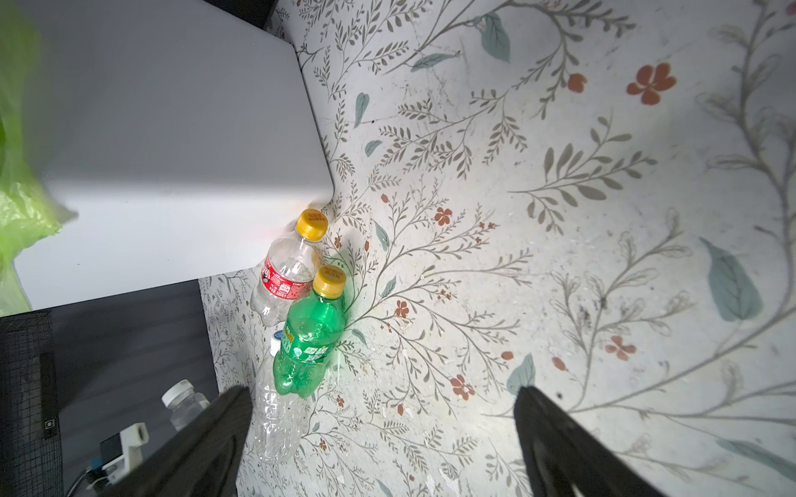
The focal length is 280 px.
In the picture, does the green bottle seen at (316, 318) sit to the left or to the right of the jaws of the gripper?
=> left
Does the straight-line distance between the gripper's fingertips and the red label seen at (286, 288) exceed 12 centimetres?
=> Yes
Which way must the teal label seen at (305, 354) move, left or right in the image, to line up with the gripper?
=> right
